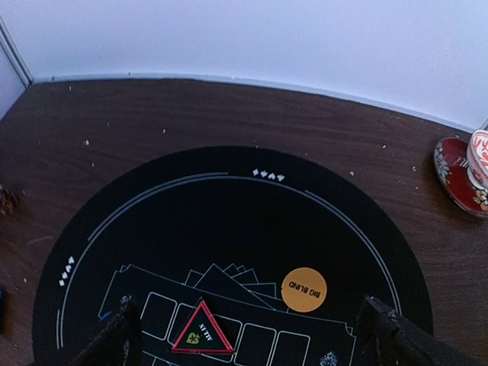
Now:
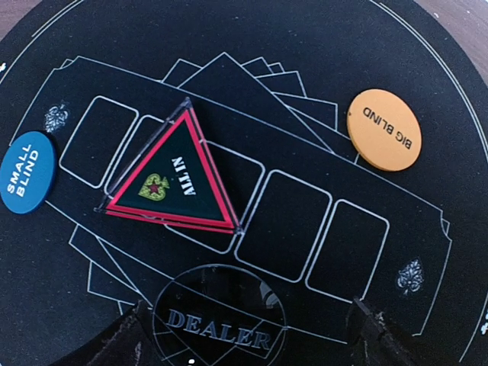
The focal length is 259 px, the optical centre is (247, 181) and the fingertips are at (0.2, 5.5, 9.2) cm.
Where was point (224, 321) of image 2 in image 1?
out of view
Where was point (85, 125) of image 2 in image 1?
[148, 308]
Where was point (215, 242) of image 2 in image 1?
[224, 358]
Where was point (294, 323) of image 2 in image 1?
out of view
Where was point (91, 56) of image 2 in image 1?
[138, 265]
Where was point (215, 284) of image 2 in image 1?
out of view
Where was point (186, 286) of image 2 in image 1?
out of view
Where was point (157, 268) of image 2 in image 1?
out of view
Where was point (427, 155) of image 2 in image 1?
[330, 297]
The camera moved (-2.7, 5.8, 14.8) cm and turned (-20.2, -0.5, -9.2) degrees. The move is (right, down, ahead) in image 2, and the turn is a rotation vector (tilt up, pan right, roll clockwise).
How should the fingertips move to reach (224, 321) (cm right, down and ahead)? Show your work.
Match in image 1: out of view, so can't triangulate
Estimated depth ≈ 10.6 cm
Right of the camera ≈ -1.1 cm
Down from the camera ≈ 6.4 cm
From the fingertips = (right, down, depth) - fingertips = (-1.1, 6.4, 10.6) - (0.2, 5.5, 9.2) = (-1.3, 0.9, 1.4) cm
Would the fingertips close on that exact spot? maybe
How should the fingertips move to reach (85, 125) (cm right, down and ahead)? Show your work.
Match in image 1: (148, 308)
Lens distortion: too large to triangulate
Estimated depth ≈ 12.1 cm
Right of the camera ≈ -8.9 cm
Down from the camera ≈ -3.1 cm
From the fingertips = (right, down, depth) - fingertips = (-8.9, -3.1, 12.1) - (0.2, 5.5, 9.2) = (-9.1, -8.6, 2.9) cm
Would the fingertips close on that exact spot? no
